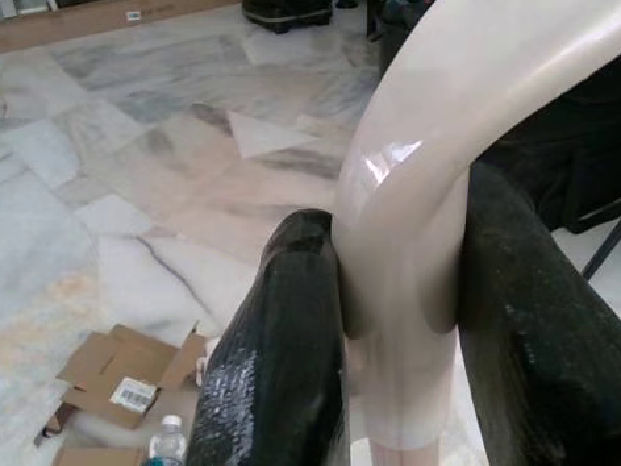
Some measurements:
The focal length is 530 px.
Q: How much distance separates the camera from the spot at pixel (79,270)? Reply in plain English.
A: Seen from the camera, the spot at pixel (79,270) lies at a depth of 1055mm.
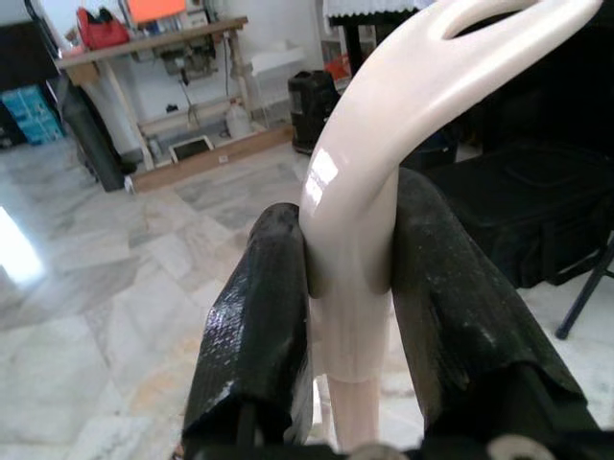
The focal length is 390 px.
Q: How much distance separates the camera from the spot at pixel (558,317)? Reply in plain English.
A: Seen from the camera, the spot at pixel (558,317) lies at a depth of 922mm.
